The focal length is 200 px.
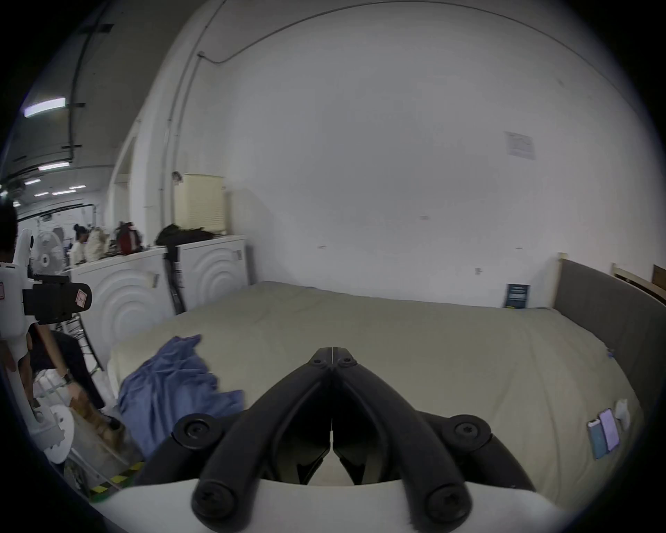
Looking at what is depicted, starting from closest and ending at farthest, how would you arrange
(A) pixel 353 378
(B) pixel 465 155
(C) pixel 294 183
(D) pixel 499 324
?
(A) pixel 353 378
(D) pixel 499 324
(B) pixel 465 155
(C) pixel 294 183

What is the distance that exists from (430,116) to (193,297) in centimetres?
179.7

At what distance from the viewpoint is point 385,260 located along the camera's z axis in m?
1.142

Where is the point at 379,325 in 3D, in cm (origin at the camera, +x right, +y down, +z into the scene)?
(19.0, 24.2, 77.8)

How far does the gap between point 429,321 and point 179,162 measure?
8.061 ft

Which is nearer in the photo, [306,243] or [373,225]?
[373,225]

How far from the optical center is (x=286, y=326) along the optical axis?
0.770m

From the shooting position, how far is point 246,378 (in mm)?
463

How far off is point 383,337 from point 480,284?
0.743m

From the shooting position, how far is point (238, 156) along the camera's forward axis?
1.430 metres

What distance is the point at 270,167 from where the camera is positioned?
133.2cm

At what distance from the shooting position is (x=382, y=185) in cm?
107.1

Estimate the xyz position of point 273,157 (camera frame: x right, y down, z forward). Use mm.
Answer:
(-457, -835, 1306)

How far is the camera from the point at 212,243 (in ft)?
3.619

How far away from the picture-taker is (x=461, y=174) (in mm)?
880

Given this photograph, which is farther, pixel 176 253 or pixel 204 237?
pixel 204 237

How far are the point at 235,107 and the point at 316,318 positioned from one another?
202.8 cm

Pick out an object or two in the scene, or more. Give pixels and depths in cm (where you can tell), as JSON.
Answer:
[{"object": "green bed", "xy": [413, 343], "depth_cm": 63.5}, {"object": "whole crumpled blue shirt", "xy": [174, 378]}]
